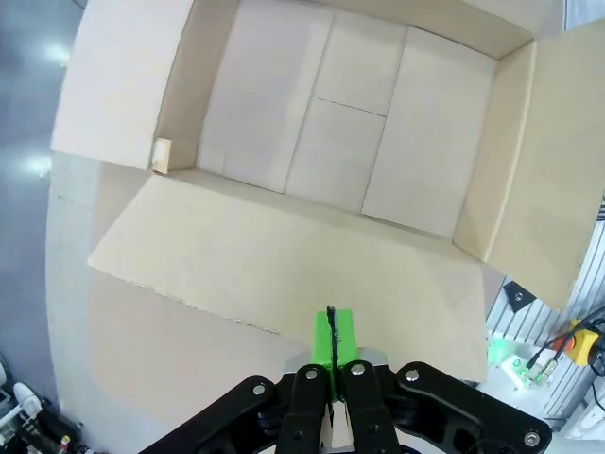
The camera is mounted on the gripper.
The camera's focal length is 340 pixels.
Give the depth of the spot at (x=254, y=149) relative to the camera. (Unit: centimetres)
The camera is separated from the spot at (x=254, y=149) by 41.2 cm.
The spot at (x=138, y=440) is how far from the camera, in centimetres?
The camera is separated from the spot at (x=138, y=440) by 171.5 cm.
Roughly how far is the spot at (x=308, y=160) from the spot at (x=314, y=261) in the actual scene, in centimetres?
The straight-line distance between the spot at (x=308, y=160) and the spot at (x=314, y=261) is 16.7 cm.
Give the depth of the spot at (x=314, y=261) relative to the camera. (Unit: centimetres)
The spot at (x=314, y=261) sits 28.2 cm from the camera.
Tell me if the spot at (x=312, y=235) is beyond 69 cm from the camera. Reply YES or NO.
NO
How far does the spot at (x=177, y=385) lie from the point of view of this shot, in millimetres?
The range from the camera to the spot at (x=177, y=385) is 506 mm.
